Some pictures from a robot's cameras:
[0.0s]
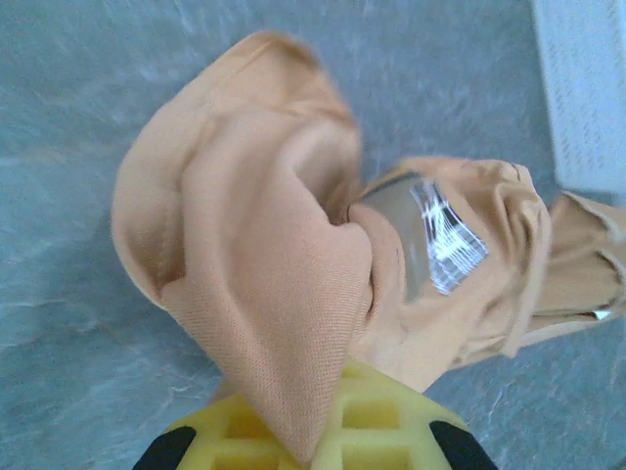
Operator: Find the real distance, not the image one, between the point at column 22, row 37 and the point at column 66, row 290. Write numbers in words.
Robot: one hundred forty-six millimetres
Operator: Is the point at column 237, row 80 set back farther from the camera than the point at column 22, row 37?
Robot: yes
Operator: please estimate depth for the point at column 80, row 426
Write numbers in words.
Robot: two hundred twenty millimetres
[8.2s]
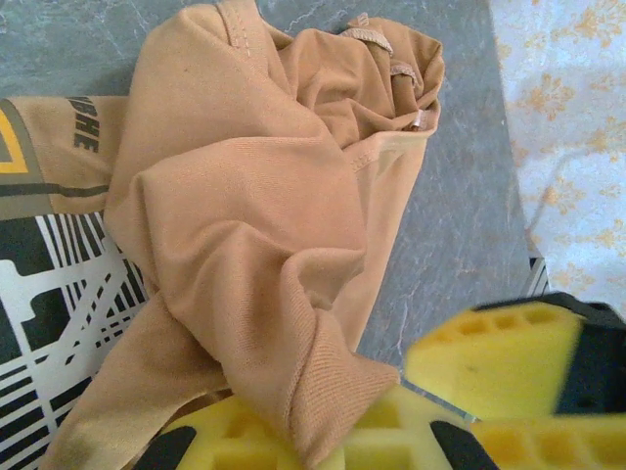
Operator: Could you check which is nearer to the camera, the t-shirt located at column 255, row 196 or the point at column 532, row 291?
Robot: the t-shirt located at column 255, row 196
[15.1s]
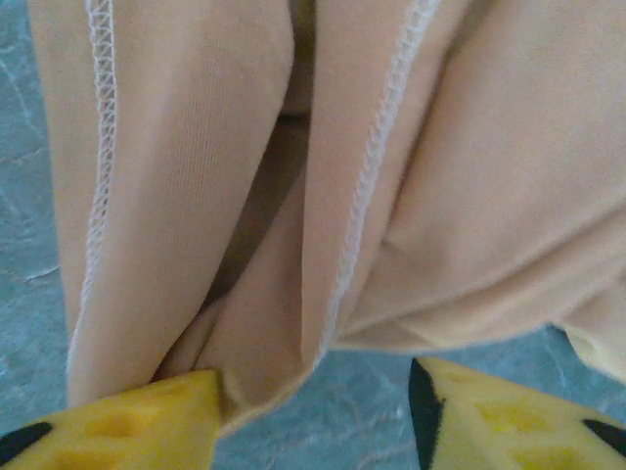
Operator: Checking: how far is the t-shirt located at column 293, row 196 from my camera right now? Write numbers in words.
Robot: ninety-two millimetres
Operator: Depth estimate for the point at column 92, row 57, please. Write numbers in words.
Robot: eighty-six millimetres
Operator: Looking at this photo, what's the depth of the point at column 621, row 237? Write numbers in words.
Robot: ninety-eight millimetres
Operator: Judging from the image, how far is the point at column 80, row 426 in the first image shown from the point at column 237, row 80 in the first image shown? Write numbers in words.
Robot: two hundred thirty-nine millimetres
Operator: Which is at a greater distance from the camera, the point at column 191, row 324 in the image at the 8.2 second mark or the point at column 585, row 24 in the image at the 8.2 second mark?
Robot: the point at column 585, row 24 in the image at the 8.2 second mark
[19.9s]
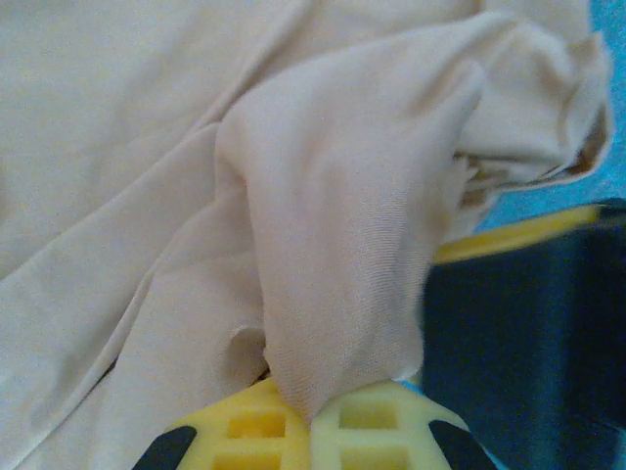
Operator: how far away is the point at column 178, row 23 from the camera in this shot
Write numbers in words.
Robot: one hundred seventy-two millimetres
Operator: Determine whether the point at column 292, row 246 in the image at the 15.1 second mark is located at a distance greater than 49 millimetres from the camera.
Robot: yes
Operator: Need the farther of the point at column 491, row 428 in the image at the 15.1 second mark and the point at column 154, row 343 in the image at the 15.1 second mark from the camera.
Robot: the point at column 154, row 343 in the image at the 15.1 second mark
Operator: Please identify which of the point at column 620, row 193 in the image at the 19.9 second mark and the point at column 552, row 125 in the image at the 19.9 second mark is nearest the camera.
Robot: the point at column 552, row 125 in the image at the 19.9 second mark
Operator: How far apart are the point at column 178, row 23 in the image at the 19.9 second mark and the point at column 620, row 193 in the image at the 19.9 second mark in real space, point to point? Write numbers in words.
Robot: two hundred seventy-three millimetres
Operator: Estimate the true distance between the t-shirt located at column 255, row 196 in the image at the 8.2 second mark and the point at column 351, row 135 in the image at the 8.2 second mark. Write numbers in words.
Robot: ninety-seven millimetres
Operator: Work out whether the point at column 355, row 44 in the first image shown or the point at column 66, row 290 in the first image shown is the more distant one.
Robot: the point at column 355, row 44 in the first image shown
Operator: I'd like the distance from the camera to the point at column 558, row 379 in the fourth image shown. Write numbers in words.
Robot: eighty-four millimetres
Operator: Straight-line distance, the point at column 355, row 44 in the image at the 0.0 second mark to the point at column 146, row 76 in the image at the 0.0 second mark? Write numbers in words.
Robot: one hundred eighty-seven millimetres
